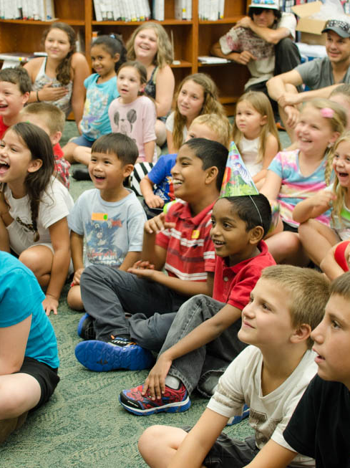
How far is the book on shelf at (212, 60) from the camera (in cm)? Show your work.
Edge pixels: (197, 61), (231, 61)
Real size ≈ 28.2 cm
Size in pixels = 231 − 197 = 34 px
Focal length ≈ 700 px
Distance = focal length × real size ÷ size in pixels = 700 × 28.2 ÷ 34 = 580.6 cm
